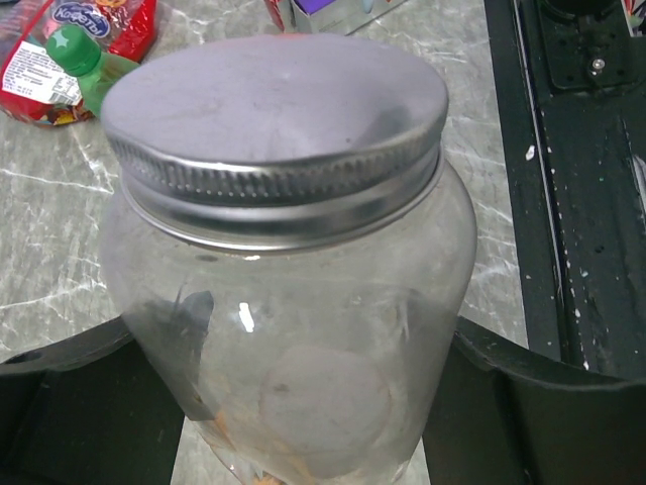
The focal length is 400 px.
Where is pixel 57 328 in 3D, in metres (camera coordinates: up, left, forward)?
(-0.084, 0.265, 0.391)

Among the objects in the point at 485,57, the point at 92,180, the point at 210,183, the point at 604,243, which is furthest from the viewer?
the point at 92,180

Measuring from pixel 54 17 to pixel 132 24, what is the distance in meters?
0.084

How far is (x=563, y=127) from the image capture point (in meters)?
0.347

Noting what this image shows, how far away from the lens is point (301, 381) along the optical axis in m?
0.068

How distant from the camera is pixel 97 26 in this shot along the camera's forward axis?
0.441m

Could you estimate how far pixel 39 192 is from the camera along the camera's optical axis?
0.451 meters

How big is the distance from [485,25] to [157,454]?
0.455 metres

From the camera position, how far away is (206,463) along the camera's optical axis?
1.063 feet

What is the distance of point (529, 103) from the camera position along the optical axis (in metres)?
0.365

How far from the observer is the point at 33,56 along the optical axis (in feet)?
1.416

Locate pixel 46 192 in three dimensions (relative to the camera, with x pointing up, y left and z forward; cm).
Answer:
(6.0, 31.6, 44.9)

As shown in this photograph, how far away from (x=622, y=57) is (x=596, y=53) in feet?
0.068

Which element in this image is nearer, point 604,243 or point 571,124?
point 604,243

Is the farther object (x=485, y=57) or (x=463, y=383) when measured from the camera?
(x=485, y=57)

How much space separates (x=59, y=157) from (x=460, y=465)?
0.529 m

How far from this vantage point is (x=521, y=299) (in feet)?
1.029
